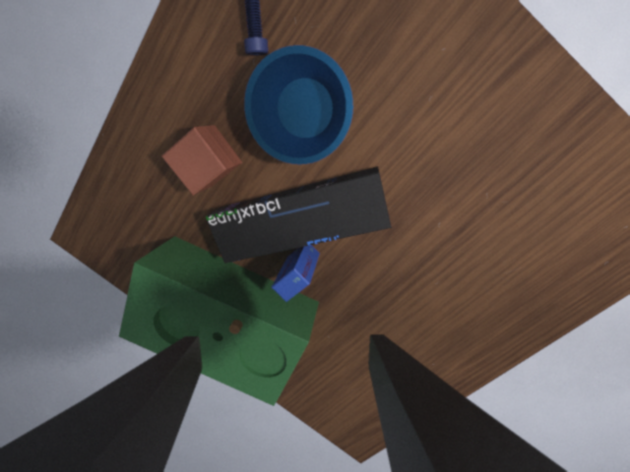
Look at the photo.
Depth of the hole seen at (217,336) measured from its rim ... 0.6 centimeters
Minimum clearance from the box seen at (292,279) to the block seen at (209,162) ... 8.1 centimeters
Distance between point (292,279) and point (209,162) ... 10.0 centimeters
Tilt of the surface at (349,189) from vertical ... 90°
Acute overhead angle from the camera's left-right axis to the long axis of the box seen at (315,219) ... 16°
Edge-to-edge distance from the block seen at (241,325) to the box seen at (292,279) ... 2.3 centimeters
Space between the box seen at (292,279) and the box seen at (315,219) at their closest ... 0.4 centimeters
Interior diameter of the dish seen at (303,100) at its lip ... 6.2 centimeters
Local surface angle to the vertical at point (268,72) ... 23°
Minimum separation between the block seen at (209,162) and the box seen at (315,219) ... 1.9 centimeters
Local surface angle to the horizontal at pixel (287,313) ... 90°
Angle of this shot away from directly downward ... 23°
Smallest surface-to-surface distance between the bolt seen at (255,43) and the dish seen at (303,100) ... 1.4 centimeters
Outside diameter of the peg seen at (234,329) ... 0.8 centimeters
